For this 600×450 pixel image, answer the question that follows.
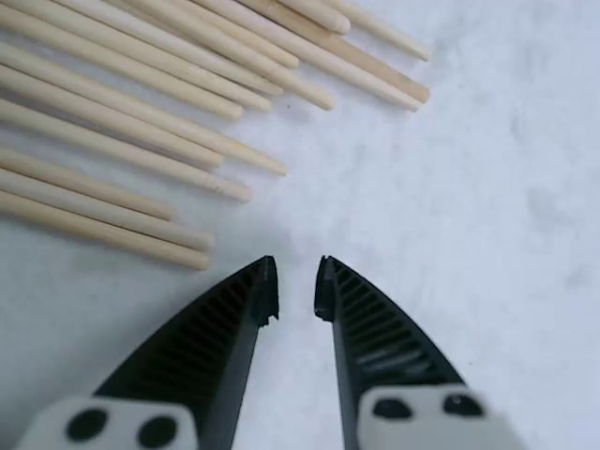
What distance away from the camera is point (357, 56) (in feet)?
0.492

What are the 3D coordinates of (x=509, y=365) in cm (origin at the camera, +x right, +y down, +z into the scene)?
(8.2, 5.7, 17.4)

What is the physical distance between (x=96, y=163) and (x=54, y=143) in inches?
0.50

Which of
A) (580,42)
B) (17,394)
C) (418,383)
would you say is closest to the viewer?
(418,383)

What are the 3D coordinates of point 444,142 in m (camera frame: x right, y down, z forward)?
(0.053, -0.033, 0.166)

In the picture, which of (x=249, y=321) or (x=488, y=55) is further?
(x=488, y=55)

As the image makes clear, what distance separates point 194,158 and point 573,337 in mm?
173

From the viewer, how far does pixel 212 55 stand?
0.137 metres

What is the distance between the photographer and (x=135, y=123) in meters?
0.130

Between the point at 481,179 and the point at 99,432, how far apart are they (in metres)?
0.154

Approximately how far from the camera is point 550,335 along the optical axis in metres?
0.180

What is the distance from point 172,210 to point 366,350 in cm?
7.7

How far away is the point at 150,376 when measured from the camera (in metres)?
0.087

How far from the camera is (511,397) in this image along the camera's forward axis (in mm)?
174

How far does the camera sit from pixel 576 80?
0.595 feet

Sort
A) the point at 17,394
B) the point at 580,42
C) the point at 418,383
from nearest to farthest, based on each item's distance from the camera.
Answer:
the point at 418,383 → the point at 17,394 → the point at 580,42

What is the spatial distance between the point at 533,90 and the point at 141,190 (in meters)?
0.159

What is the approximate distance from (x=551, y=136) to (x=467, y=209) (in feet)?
0.168

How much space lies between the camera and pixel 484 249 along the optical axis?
0.171m

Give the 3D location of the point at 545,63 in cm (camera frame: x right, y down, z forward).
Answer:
(9.9, -6.8, 17.7)

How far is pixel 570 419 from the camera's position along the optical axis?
183mm

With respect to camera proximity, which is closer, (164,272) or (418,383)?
(418,383)
